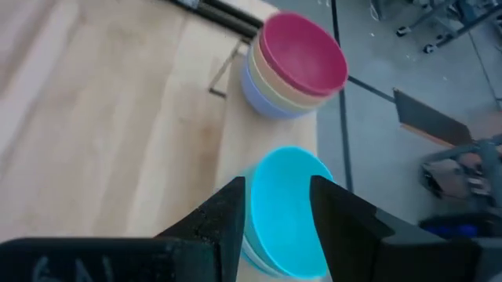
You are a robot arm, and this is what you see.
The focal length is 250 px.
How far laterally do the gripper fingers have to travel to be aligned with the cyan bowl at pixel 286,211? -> 4.1 cm to the right
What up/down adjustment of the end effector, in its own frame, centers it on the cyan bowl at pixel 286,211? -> 17.2 cm down
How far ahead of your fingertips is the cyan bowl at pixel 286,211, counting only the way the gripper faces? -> roughly 22.4 cm
